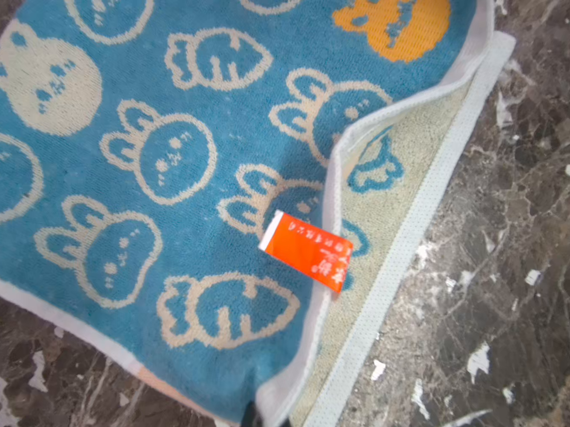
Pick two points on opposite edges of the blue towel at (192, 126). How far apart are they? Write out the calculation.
Physical span ~ 21.2 cm
Edge pixels: (7, 27), (321, 195)
Span in the image = sqrt((321 - 7)**2 + (195 - 27)**2) = 356 px
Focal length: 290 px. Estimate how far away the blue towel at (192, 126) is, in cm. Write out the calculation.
Depth = focal length * physical span / span in the image = 290 * 21.2 / 356 = 17.3 cm
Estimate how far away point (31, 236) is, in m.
0.162
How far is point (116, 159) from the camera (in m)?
0.165
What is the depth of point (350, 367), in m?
0.158
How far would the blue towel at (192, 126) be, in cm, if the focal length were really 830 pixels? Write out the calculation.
Depth = focal length * physical span / span in the image = 830 * 21.2 / 356 = 49.4 cm
